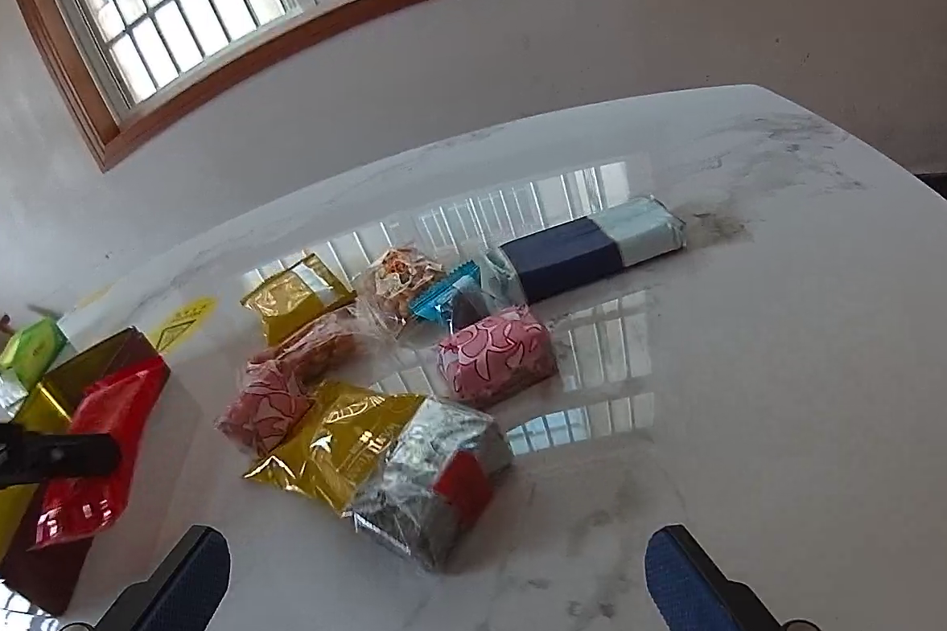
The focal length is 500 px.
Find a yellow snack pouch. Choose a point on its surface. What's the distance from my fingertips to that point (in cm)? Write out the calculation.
Where the fingertips would meet: at (441, 521), depth ≈ 12.9 cm
Yellow snack pouch: at (298, 294), depth ≈ 33.9 cm
Ahead = object depth - fingertip depth = 33.9 - 12.9 = 21.0 cm
Right of the fingertips ≈ -9.9 cm
Down from the fingertips ≈ -10.1 cm
Straight-line distance = sqrt(ahead^2 + right^2 + down^2) = sqrt(21.0^2 + (-9.9)^2 + (-10.1)^2) = 25.3 cm
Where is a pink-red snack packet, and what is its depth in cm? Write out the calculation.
Location: (490, 359)
Edge pixels: (446, 381), (548, 332)
Size in the image = sqrt((548 - 446)^2 + (381 - 332)^2) = 113 px
Actual size ≈ 4.9 cm
Depth = focal length * actual size / size in the image = 500 * 4.9 / 113 = 21.7 cm
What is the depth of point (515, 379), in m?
0.22
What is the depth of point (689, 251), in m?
0.26
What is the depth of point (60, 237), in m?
1.29
